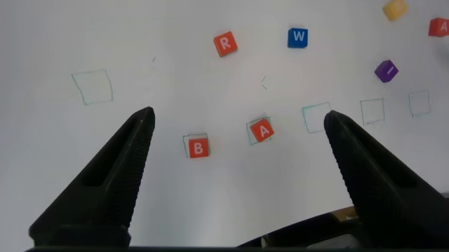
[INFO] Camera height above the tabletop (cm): 37.8
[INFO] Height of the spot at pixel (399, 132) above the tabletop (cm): 0.0
